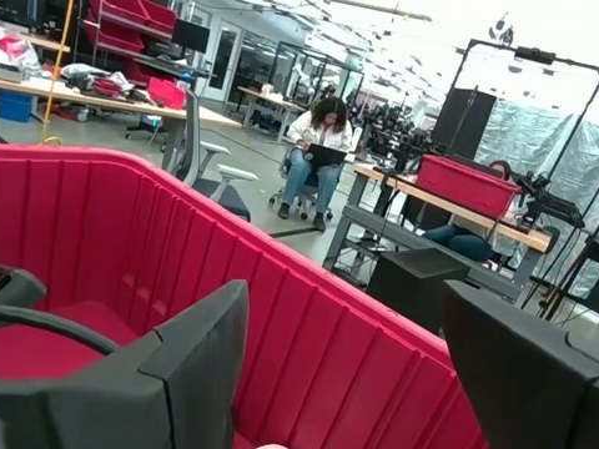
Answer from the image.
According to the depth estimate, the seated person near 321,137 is 3.35 meters from the camera.
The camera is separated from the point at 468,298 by 0.09 meters.
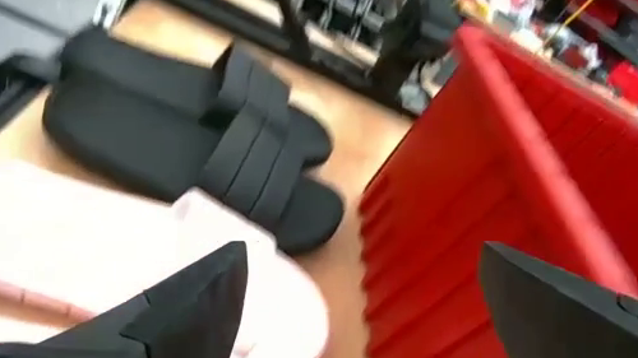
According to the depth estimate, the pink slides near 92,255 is 0.25 meters from the camera.
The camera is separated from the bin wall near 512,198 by 0.23 meters.
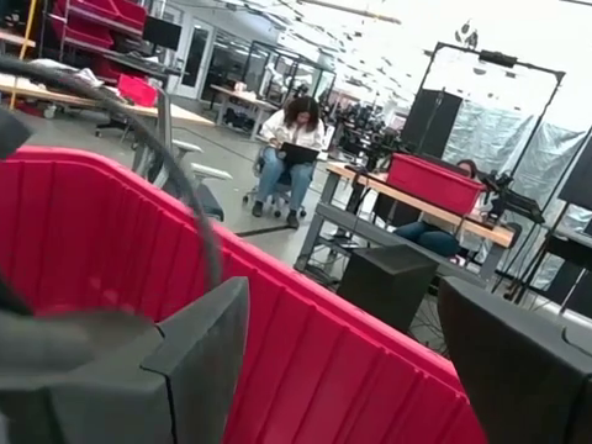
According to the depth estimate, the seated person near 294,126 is 3.35 meters from the camera.
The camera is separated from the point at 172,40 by 4.14 meters.
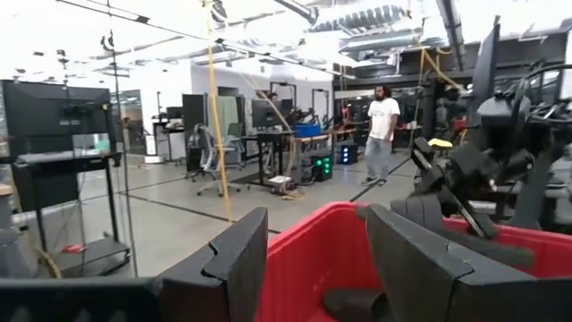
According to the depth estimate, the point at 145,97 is 5.70 meters from the camera.
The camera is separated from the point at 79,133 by 1.97 meters.
